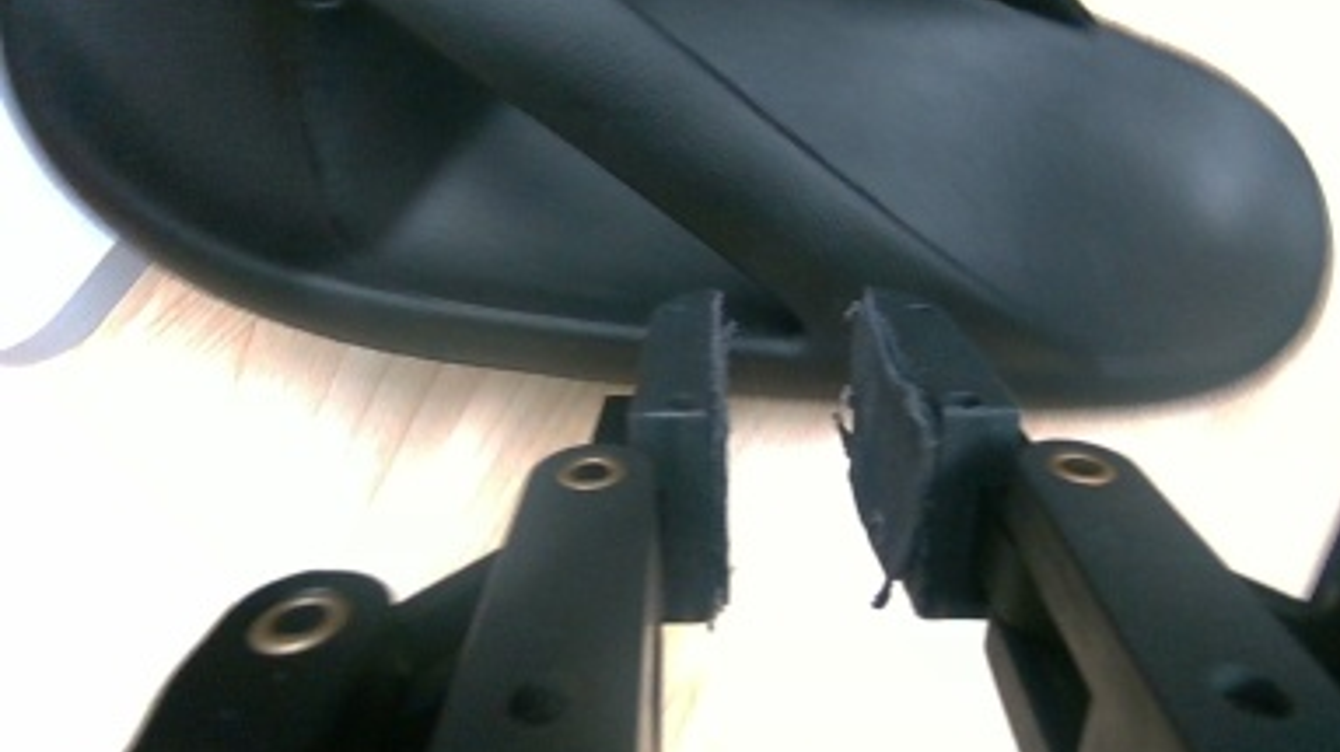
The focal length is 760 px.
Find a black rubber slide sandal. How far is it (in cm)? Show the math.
Location: (449, 152)
Edge pixels: (71, 178), (1313, 178)
Apparent span = 1313 - 71 = 1242 px
Real span ≈ 30.6 cm
Depth = focal length × real span / apparent span = 760 × 30.6 / 1242 = 18.7 cm
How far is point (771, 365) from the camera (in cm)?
17.0
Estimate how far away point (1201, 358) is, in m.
0.202
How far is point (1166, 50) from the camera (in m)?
0.220
